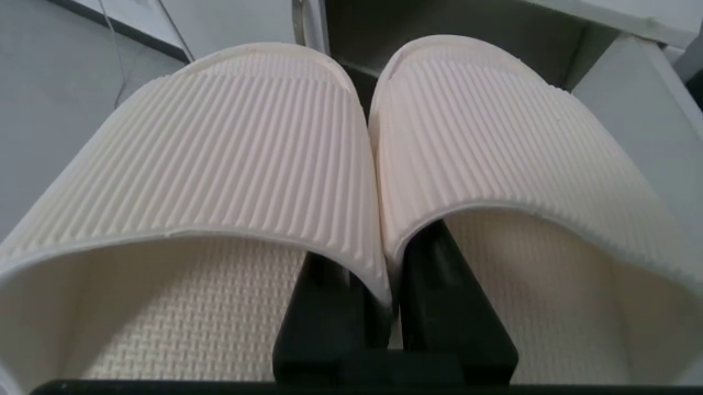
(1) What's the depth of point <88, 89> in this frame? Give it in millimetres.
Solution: Approximately 1392 millimetres
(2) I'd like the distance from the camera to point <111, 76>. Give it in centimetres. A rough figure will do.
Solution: Approximately 140 centimetres
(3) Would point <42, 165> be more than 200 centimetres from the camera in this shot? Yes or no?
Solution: No
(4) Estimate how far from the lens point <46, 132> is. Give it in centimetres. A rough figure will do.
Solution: Approximately 135 centimetres
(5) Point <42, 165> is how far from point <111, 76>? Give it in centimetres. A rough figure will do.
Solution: Approximately 42 centimetres
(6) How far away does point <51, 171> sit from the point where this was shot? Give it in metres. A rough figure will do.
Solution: Approximately 1.29 metres
